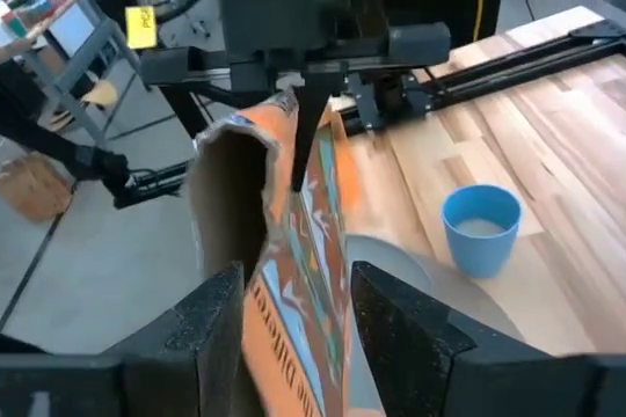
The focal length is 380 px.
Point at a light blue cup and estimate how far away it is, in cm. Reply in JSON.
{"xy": [479, 202], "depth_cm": 44.7}
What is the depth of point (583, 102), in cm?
57.9
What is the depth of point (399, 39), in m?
0.206
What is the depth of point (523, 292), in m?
0.435
